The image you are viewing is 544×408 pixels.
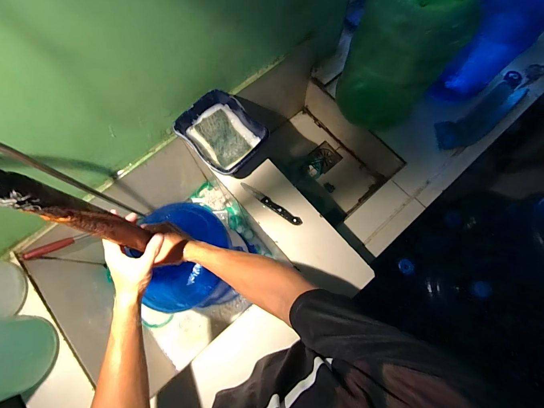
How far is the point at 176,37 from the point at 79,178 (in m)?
0.400

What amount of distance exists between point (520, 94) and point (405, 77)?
50.7 cm

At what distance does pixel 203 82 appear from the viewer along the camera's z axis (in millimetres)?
695

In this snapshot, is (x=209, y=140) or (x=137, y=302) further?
(x=209, y=140)

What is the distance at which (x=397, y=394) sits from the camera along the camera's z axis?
0.224 m

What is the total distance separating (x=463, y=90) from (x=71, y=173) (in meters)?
1.209

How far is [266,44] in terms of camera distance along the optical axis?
2.418ft

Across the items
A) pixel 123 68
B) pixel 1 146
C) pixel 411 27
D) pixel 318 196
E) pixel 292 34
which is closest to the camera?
pixel 1 146

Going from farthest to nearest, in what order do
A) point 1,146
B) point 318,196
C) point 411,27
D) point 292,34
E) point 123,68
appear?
point 318,196 → point 292,34 → point 411,27 → point 123,68 → point 1,146

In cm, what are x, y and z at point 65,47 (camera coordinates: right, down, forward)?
(-34.6, -26.1, 45.3)

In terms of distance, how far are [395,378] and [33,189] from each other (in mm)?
394

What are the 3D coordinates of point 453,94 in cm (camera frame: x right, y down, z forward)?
(63.4, -38.3, 94.9)

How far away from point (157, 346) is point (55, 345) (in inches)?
15.41

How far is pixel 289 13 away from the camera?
2.346ft

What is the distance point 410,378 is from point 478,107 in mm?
1043

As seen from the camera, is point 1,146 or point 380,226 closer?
point 1,146

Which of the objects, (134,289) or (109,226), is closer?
(109,226)

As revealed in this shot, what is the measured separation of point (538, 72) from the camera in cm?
97.9

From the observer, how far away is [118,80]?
0.554 metres

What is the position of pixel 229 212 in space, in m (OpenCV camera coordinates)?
(-0.164, 0.032, 1.043)

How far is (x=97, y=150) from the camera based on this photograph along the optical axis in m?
0.642

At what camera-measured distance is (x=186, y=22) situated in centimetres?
56.8

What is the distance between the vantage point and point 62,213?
32.3 cm
